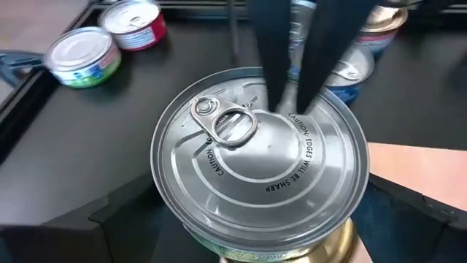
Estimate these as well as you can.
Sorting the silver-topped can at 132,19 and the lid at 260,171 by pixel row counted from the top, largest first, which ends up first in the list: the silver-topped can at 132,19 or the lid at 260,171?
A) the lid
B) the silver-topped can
A
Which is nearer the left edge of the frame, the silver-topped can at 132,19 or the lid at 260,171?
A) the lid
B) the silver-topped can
B
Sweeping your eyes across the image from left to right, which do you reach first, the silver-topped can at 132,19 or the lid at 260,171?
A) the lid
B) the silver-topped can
B
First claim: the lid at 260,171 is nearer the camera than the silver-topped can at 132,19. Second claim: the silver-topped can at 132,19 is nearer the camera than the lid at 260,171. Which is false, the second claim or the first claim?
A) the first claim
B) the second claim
B
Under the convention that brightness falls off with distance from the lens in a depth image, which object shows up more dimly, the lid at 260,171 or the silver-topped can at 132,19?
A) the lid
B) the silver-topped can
B
